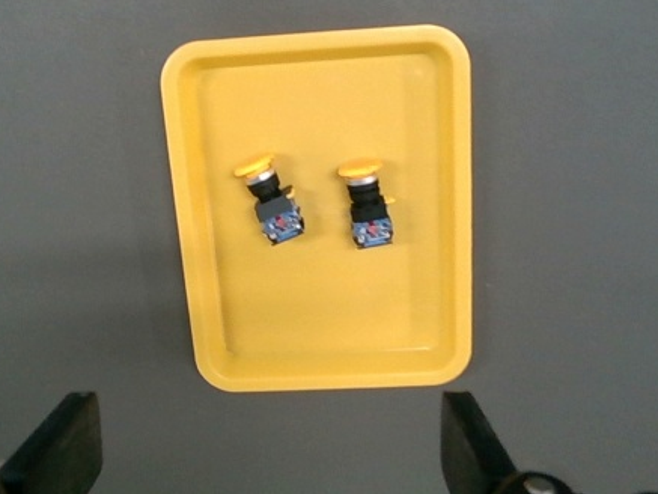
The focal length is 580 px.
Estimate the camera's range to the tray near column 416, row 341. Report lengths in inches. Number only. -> 23.2
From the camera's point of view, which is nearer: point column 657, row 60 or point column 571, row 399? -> point column 657, row 60
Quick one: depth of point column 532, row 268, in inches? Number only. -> 22.3
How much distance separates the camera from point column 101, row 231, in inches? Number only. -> 22.2
